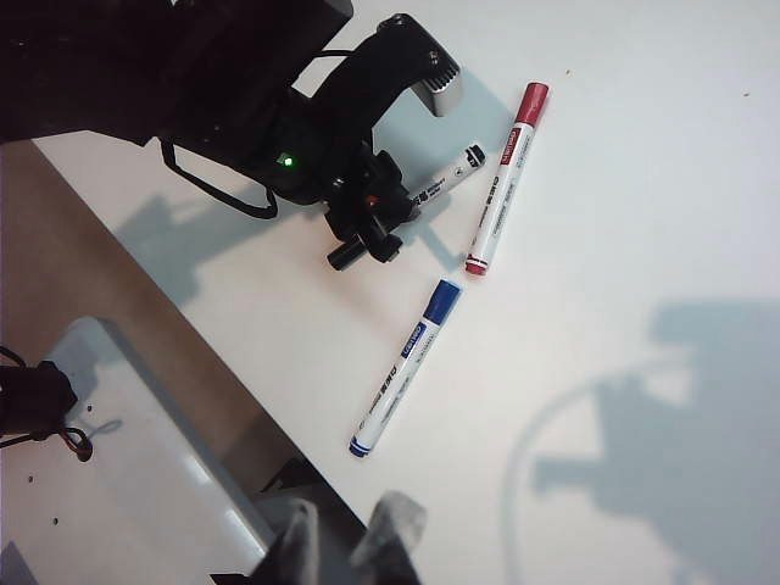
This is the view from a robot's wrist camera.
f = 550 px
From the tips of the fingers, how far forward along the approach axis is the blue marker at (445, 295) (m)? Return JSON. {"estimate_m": 0.279}
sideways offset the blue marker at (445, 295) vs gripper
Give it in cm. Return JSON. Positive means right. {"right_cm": 3.8}
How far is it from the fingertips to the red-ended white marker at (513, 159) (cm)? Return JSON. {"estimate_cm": 34.3}
